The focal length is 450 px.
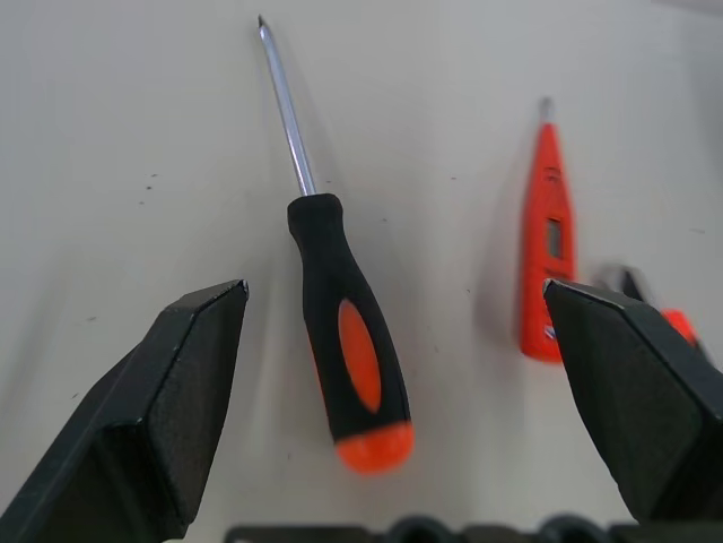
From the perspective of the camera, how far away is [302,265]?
142 mm

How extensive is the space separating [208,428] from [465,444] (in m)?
0.08

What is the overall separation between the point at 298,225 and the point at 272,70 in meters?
0.07

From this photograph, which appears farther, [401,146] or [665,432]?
[401,146]

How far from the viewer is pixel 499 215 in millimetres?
164

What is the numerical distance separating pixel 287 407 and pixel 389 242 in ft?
0.21

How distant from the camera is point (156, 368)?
64mm

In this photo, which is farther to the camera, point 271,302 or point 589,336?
point 271,302

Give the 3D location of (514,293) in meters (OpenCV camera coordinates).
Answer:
(0.053, 0.006, 0.152)

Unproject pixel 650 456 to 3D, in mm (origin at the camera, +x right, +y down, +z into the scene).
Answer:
(44, 28, 67)

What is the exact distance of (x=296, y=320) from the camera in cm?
13.4

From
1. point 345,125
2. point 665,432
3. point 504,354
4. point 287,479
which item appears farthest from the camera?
point 345,125

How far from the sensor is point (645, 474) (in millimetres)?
68

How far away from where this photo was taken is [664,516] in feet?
0.21

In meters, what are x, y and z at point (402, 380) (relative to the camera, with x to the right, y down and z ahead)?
(0.012, 0.030, 0.127)

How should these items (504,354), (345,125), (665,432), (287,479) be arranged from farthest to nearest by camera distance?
(345,125) > (504,354) > (287,479) > (665,432)

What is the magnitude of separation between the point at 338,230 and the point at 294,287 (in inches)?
0.90

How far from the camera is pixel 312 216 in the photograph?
0.14 m

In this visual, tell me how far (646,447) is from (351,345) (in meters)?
0.07

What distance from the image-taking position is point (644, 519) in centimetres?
6.8

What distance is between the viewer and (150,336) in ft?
0.23

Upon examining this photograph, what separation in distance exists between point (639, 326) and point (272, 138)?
0.13 metres

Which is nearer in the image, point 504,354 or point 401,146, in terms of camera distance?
point 504,354
